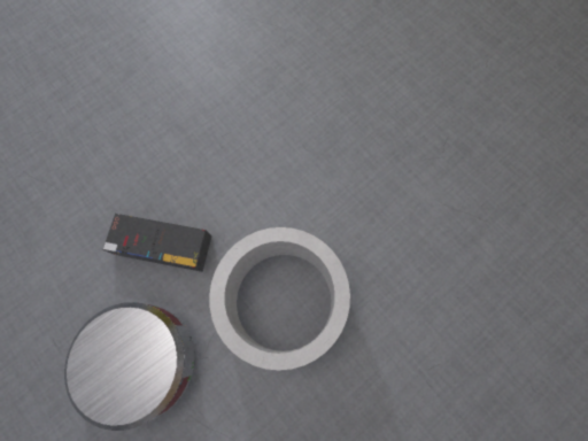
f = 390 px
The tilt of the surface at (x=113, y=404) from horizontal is 0°.
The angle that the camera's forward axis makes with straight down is 17°.
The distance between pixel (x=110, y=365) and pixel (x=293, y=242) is 15cm.
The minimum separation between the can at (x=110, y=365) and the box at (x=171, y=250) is 3cm.
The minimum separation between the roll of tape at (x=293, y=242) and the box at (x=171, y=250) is 2cm.
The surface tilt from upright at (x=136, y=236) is 90°.
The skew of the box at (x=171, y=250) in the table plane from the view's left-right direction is 11°.
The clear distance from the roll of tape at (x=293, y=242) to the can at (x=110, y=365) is 3cm.
